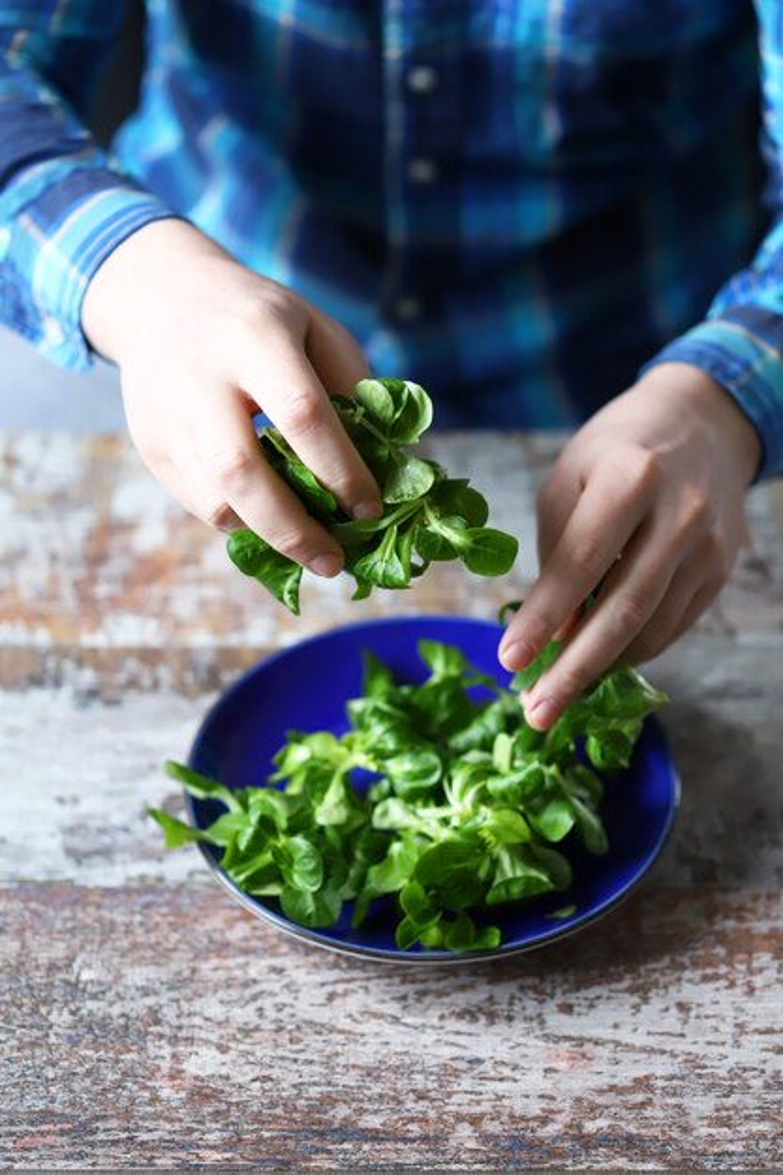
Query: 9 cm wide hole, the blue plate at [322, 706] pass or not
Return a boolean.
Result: false
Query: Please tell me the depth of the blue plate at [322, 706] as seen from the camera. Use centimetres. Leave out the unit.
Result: 94.6
